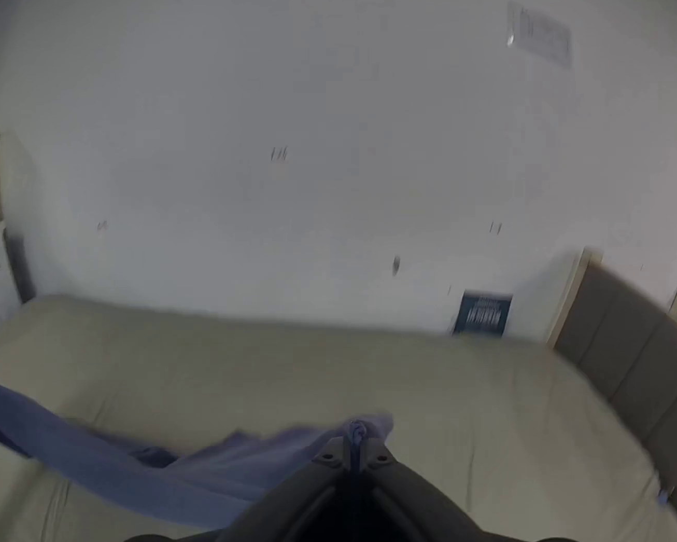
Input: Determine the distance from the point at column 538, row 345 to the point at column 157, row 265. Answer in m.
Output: The distance is about 1.24 metres.
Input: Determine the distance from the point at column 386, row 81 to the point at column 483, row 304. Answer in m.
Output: The distance is about 0.69 metres.
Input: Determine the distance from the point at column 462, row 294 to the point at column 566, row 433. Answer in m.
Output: The distance is about 0.50 metres.
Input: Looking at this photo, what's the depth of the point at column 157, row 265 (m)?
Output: Somewhere near 0.84 metres.
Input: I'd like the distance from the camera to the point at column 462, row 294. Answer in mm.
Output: About 832 millimetres.
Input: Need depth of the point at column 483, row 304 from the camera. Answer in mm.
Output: Estimated at 835 millimetres.
